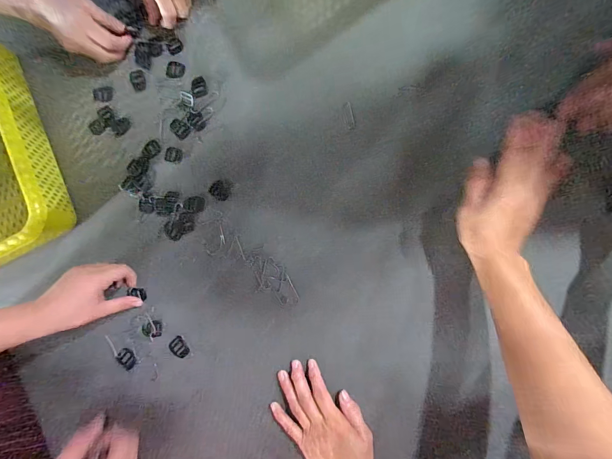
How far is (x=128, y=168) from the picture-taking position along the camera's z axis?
47.9cm

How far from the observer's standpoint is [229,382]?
0.440 m

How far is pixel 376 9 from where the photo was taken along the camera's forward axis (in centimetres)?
43.6

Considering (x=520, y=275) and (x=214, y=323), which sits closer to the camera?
(x=520, y=275)

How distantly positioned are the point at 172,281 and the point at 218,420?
0.200 m

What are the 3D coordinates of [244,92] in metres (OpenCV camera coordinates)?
(-0.088, -0.196, 0.459)

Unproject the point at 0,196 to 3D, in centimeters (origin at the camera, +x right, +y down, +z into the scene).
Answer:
(-50.2, -5.4, 52.7)

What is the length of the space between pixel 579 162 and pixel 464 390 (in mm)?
303

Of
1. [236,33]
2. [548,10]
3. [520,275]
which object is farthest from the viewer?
[236,33]

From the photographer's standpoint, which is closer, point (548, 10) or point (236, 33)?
point (548, 10)

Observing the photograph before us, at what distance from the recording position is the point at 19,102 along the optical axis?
46.7cm

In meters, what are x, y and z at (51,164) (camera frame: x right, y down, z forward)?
(-0.382, -0.098, 0.481)

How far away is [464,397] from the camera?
0.400 metres

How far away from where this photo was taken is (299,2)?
17.95 inches

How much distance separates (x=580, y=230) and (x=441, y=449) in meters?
0.313

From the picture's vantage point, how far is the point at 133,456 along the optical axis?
0.323 metres

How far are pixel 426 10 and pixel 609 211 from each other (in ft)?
1.083

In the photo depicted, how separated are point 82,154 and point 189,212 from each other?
198 millimetres

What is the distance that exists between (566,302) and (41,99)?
789 millimetres

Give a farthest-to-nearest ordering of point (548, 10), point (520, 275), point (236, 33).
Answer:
point (236, 33) → point (548, 10) → point (520, 275)

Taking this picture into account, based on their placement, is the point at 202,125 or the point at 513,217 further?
the point at 202,125

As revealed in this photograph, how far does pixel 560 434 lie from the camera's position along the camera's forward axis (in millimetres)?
255

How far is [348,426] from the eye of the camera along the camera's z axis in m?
0.385
